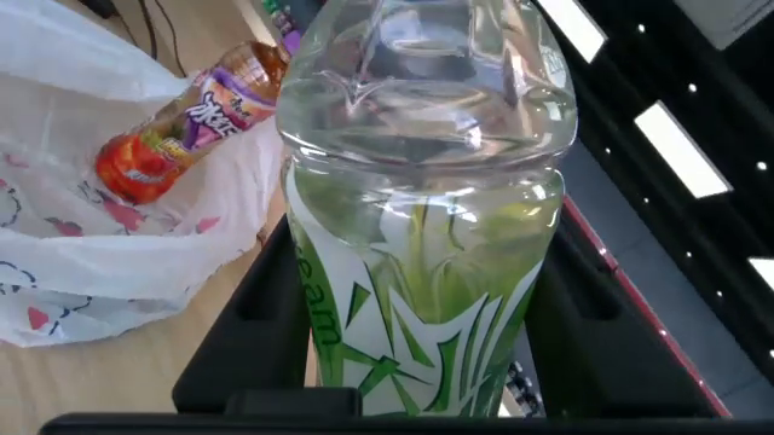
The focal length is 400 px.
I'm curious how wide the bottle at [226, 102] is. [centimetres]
4.8 centimetres, roughly.
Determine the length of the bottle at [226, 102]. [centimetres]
I'd say 19.2 centimetres.
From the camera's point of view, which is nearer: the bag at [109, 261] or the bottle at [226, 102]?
The bag is nearer the lens.
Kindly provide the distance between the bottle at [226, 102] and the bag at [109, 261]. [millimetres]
About 157 millimetres apart.
